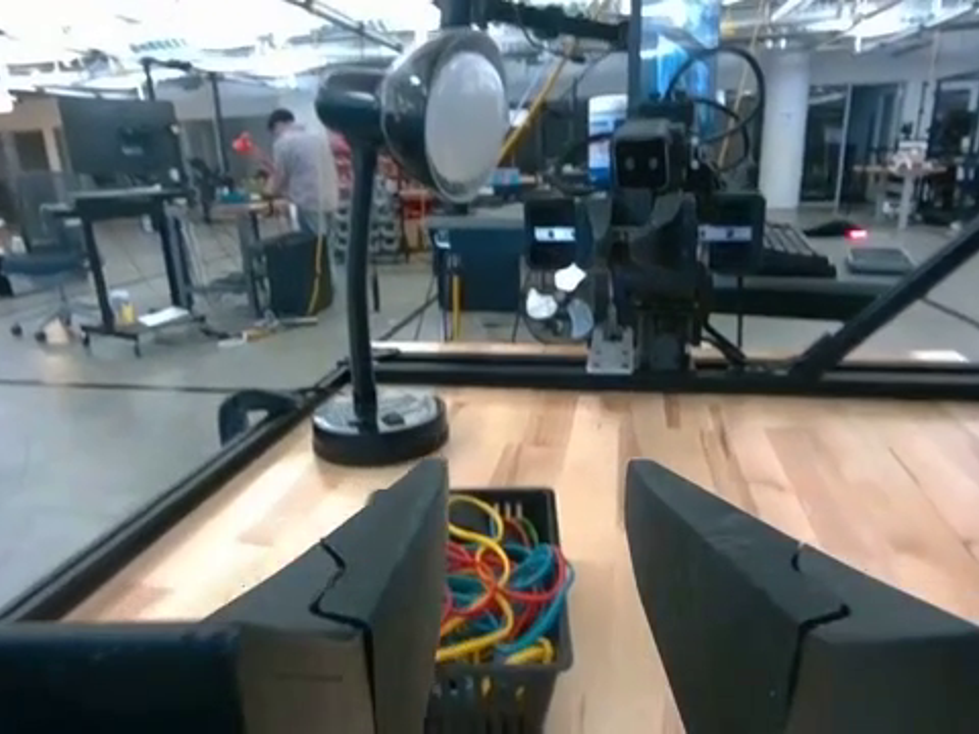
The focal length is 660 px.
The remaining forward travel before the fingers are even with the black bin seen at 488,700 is 4.5 inches.
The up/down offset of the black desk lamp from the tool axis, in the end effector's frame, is 2.8 inches up.
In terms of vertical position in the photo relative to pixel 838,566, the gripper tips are further up.
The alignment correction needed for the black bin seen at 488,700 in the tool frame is 0.3 inches left and 6.5 inches down.
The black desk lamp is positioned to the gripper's left.
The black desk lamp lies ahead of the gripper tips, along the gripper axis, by 16.1 inches.
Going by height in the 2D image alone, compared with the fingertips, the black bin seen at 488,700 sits lower.
